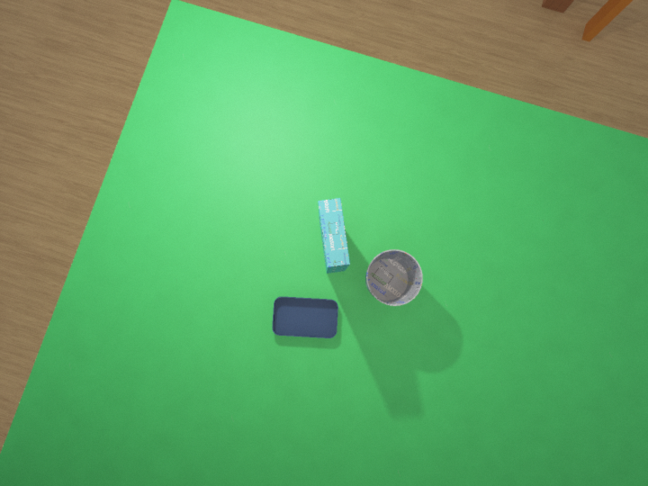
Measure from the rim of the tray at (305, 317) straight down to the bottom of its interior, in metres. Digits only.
0.017
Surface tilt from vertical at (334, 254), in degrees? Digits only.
90
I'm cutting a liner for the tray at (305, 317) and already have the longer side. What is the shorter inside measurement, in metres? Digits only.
0.072
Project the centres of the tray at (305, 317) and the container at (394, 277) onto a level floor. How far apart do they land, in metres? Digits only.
0.180
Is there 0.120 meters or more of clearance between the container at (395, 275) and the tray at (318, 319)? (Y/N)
N
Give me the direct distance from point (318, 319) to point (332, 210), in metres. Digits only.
0.267
